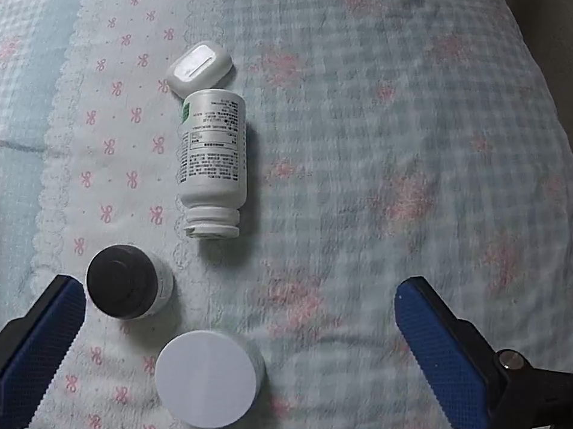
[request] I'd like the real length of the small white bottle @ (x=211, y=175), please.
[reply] around 0.107 metres
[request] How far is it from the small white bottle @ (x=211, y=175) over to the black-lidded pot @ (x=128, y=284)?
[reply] around 0.093 metres
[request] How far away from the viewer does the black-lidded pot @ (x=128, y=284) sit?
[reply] around 0.232 metres
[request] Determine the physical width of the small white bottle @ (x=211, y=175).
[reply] around 0.047 metres
